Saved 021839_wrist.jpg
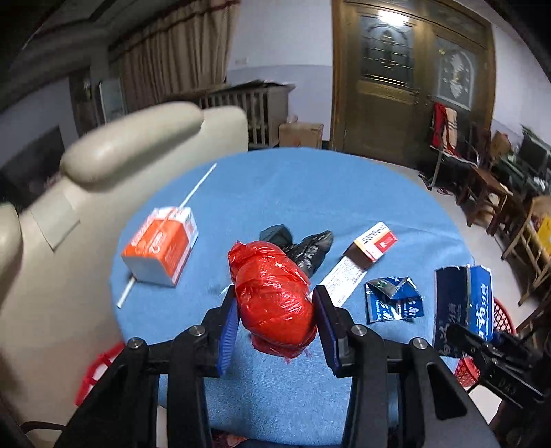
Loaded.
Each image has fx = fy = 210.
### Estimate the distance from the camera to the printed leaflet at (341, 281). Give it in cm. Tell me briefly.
Approximately 29.9cm.

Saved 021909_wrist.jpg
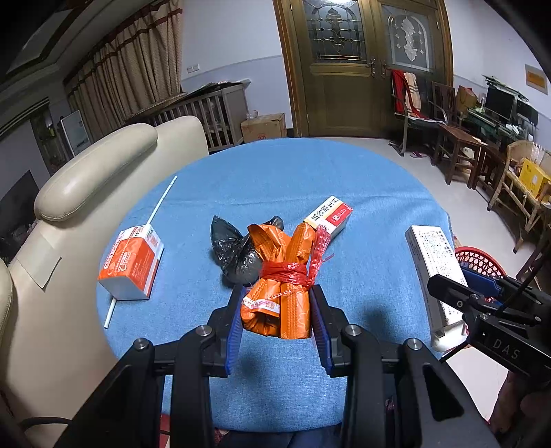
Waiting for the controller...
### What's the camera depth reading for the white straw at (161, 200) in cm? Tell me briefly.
It's 57.0cm away.

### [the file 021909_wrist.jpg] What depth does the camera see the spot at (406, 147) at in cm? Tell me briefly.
It's roughly 206.4cm from the lens.

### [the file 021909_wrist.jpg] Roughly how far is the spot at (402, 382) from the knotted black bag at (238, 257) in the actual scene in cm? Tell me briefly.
Somewhere around 26.9cm.

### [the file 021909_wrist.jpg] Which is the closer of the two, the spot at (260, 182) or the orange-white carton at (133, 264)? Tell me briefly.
The orange-white carton at (133, 264) is closer.

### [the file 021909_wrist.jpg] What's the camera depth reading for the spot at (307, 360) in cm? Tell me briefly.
22.0cm.

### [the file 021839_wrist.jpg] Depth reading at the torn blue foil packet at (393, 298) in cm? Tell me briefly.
26.5cm or so.

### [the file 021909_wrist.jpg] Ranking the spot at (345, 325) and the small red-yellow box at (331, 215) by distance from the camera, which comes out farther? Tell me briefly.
The small red-yellow box at (331, 215) is deeper.

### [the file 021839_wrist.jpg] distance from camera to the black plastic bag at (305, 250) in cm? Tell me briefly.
Roughly 31.1cm.

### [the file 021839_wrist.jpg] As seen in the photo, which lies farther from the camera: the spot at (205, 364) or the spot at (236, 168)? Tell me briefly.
The spot at (236, 168) is further away.

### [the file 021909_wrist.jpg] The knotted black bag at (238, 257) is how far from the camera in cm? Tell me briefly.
30.0cm, roughly.

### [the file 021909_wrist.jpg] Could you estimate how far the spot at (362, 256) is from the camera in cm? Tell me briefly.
Around 32.1cm.

